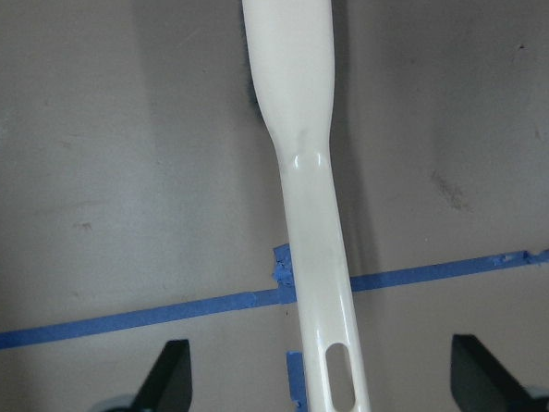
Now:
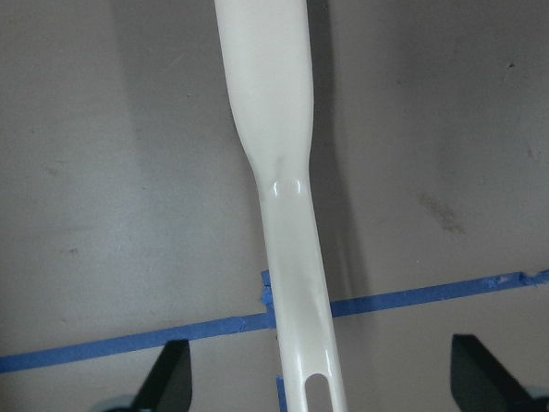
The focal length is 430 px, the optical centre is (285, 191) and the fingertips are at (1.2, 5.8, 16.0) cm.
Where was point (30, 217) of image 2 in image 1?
[42, 190]
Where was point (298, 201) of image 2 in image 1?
[319, 174]
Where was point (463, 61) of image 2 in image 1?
[475, 41]
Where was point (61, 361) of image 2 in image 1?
[73, 335]
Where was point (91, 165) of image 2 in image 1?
[105, 138]
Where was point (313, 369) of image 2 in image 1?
[334, 339]
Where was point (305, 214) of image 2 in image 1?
[326, 187]
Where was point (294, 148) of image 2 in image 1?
[316, 122]
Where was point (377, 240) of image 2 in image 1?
[388, 217]
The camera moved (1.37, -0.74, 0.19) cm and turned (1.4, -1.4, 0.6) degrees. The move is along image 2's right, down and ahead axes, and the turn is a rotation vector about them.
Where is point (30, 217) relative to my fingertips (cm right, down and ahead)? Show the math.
Same point in image 1: (42, 190)
Lens distortion: small
Without the rotation = (42, 190) rotated by (-1.4, 1.4, -0.6) degrees = (56, 203)
Disparity in x = 56 − 30 = 26 px
Pixels from centre = 56 − 285 = -229 px
Depth = (focal length × move right − pixels from centre × move ahead) / disparity = (430 × 1.37 − (-229) × 0.19) / 26 = (589.1 − (-43.51)) / 26 = 632.61 / 26 = 24.3 cm
Right of the camera = (x − centre x) × depth / focal length = (30 − 285) × 24.3 / 430 = -14.4 cm
Down from the camera = (y − centre y) × depth / focal length = (217 − 191) × 24.3 / 430 = 1.5 cm
Offset = (right, down, depth) − fingertips = (-14.4, 1.5, 24.3) − (1.2, 5.8, 16.0) = (-15.6, -4.3, 8.3) cm
Between the fingers? no
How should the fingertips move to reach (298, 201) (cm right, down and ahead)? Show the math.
Same point in image 1: (319, 174)
Lens distortion: small
Without the rotation = (319, 174) rotated by (-1.4, 1.4, -0.6) degrees = (329, 184)
Disparity in x = 329 − 298 = 31 px
Pixels from centre = 329 − 285 = 44 px
Depth = (focal length × move right − pixels from centre × move ahead) / disparity = (430 × 1.37 − 44 × 0.19) / 31 = (589.1 − 8.36) / 31 = 580.74 / 31 = 18.7 cm
Right of the camera = (x − centre x) × depth / focal length = (298 − 285) × 18.7 / 430 = 0.6 cm
Down from the camera = (y − centre y) × depth / focal length = (201 − 191) × 18.7 / 430 = 0.4 cm
Offset = (right, down, depth) − fingertips = (0.6, 0.4, 18.7) − (1.2, 5.8, 16.0) = (-0.6, -5.4, 2.7) cm
Between the fingers? no
